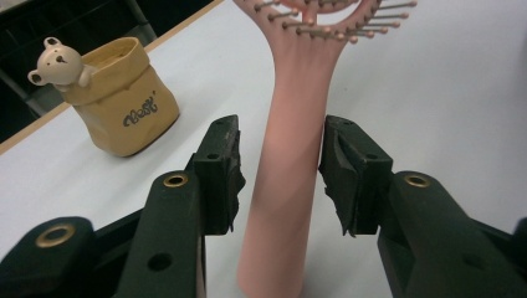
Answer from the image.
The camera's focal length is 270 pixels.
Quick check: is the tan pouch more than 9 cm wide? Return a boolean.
False

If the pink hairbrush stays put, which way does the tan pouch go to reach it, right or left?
Right.

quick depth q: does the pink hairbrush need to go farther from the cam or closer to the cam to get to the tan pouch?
Farther.

